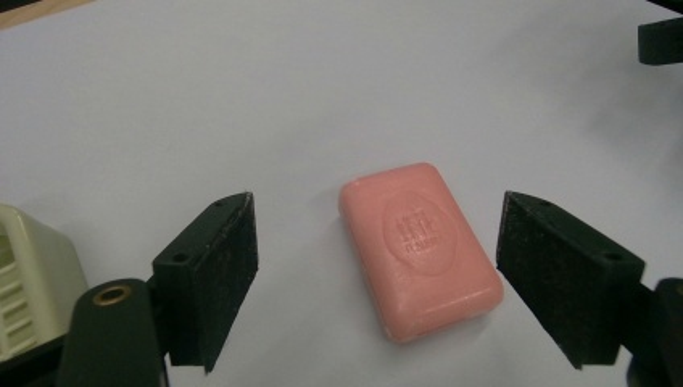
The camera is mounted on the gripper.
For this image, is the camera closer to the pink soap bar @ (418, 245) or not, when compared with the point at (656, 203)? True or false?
true
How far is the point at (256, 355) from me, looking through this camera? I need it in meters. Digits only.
0.150
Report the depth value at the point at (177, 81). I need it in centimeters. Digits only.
24.5
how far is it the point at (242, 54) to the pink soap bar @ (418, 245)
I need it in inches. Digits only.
8.0
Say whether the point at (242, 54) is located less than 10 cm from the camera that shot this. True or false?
false
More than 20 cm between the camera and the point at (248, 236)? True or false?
false
